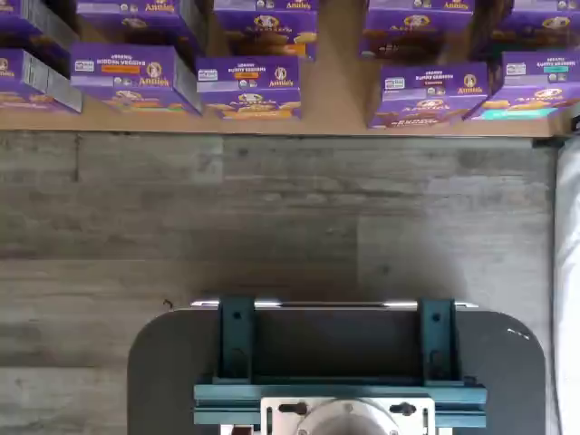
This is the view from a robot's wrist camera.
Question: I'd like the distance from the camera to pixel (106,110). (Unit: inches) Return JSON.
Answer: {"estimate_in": 37.2}

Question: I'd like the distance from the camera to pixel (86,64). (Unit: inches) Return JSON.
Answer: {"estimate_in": 29.0}

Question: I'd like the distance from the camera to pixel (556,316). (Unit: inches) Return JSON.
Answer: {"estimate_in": 38.3}

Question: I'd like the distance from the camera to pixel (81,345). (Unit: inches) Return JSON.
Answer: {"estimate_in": 40.2}

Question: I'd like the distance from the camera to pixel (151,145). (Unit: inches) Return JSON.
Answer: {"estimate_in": 39.9}

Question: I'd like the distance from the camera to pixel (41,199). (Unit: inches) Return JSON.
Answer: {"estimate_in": 40.2}

